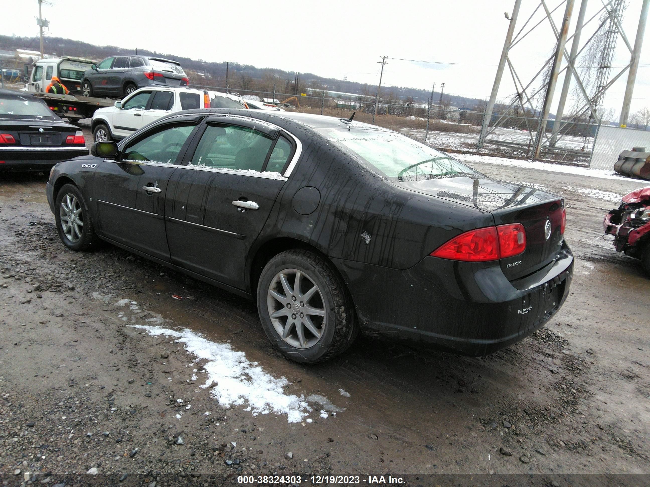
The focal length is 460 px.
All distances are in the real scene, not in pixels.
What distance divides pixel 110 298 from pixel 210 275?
0.99m

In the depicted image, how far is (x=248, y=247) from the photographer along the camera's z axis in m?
3.15

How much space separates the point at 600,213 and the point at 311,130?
8.37m

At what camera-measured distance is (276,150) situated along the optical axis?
10.4 ft

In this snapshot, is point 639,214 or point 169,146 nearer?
point 169,146

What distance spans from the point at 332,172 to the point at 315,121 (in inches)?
30.7

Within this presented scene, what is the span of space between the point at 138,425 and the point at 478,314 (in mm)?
1849

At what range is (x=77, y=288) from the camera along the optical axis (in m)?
3.96

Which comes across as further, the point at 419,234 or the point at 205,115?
the point at 205,115

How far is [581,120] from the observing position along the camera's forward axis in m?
33.7

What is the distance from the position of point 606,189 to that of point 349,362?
13193mm

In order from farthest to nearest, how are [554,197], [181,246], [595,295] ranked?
[595,295]
[181,246]
[554,197]

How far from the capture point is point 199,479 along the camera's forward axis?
6.78 ft

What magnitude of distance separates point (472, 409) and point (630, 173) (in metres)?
18.1

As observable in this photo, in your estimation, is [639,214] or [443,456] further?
[639,214]

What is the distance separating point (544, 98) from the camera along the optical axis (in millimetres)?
22359

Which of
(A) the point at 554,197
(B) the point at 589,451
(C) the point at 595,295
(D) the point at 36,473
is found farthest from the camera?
(C) the point at 595,295

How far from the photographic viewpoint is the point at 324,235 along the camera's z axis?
2.75 m

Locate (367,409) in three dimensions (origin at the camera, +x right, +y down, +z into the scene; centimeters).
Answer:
(24, 95, 263)

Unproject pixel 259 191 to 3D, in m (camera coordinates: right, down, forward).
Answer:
(-0.44, -0.35, 3.08)

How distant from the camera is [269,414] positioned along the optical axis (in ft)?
8.29

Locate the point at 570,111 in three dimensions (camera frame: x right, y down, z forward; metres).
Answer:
(17.19, -9.23, 32.16)

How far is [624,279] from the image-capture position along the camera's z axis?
5383 mm
